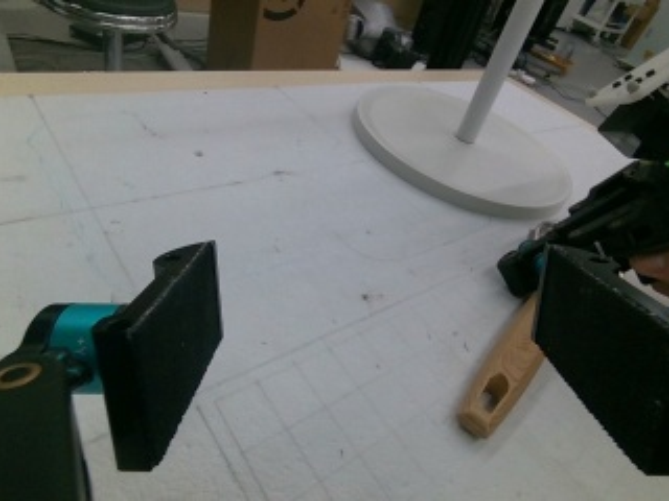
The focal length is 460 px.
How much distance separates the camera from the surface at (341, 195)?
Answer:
12.6 in or so.
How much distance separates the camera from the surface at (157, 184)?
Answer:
10.9 in or so.
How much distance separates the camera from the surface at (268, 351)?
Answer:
8.2 in or so.
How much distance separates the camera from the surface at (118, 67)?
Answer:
49.0 in or so.
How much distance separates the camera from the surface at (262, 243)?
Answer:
10.3 in or so.
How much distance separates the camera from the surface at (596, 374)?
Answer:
3.2 in or so.
